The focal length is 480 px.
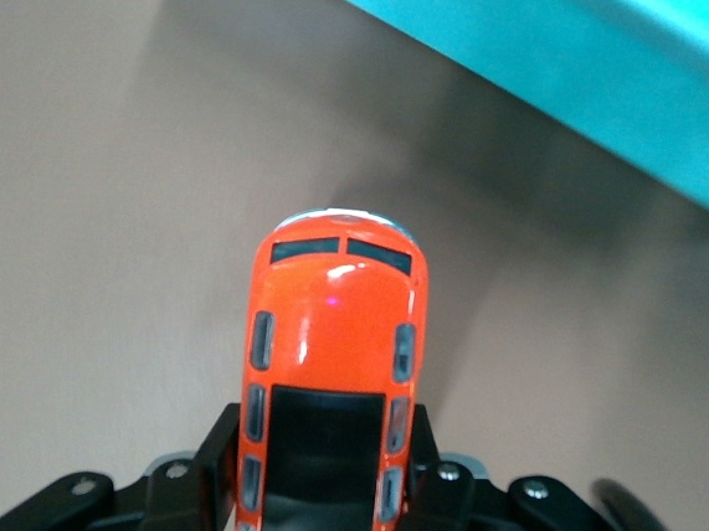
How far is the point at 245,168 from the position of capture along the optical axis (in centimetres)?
20.4

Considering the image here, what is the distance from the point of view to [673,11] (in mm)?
103

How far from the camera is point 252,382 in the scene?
0.112 metres

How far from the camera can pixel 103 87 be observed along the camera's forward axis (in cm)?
20.0

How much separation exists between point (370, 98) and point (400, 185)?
0.039m

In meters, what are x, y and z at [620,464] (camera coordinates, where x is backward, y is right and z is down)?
(-0.218, 0.121, 0.091)

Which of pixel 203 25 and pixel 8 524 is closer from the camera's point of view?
pixel 8 524

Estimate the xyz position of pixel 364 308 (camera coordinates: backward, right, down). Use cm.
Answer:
(-10.8, 0.2, 1.0)

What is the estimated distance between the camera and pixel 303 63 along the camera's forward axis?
0.201 m

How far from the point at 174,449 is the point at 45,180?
12.8 centimetres

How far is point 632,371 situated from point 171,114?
9.12 inches

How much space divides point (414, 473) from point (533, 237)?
0.126m

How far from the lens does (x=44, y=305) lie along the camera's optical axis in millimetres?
206

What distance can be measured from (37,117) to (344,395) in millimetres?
184

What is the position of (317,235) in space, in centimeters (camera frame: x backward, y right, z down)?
(-11.4, -0.9, -0.7)

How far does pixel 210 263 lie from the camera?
0.678ft

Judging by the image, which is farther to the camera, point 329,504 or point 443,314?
point 443,314

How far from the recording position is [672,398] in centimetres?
21.6

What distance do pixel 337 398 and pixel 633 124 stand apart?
0.136m

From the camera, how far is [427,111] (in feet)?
0.669

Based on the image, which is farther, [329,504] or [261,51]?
[261,51]
